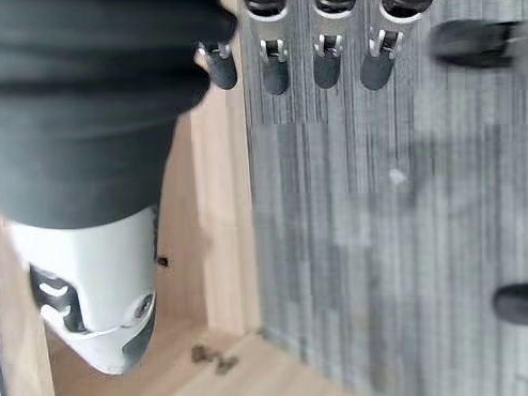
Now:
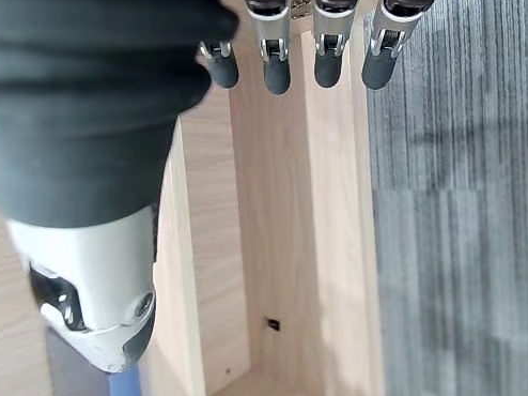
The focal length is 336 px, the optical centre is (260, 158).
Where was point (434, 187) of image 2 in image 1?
[292, 123]
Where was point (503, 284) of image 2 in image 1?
[340, 197]
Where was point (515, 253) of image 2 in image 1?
[348, 170]
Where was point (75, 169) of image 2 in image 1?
on the gripper
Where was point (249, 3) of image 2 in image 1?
on the gripper
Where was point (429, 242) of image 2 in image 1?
[289, 170]
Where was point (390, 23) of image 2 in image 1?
on the gripper
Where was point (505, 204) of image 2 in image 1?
[339, 130]
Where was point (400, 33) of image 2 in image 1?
on the gripper
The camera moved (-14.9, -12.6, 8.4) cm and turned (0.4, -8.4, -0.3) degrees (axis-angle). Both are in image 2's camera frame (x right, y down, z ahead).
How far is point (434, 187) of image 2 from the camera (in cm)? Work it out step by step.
Same point in image 1: (292, 123)
Lens distortion: small
Without the rotation = (292, 123) rotated by (-0.4, 8.4, 0.3) degrees = (343, 125)
Parallax in x = 343 - 434 = -91 px
Pixels from centre = 343 - 260 = 83 px
Depth = (focal length · move right - pixels from centre · move ahead) / parallax = (336 · (-14.9) - 83 · 8.4) / (-91) = (-5006.4 - 697.2) / (-91) = -5703.6 / (-91) = 62.7 cm
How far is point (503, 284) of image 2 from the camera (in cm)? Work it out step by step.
Same point in image 1: (340, 197)
Lens distortion: small
Without the rotation = (340, 197) rotated by (-0.4, 8.4, 0.3) degrees = (394, 202)
Parallax in x = 394 - 503 = -109 px
Pixels from centre = 394 - 260 = 134 px
Depth = (focal length · move right - pixels from centre · move ahead) / parallax = (336 · (-14.9) - 134 · 8.4) / (-109) = (-5006.4 - 1125.6) / (-109) = -6132 / (-109) = 56.3 cm
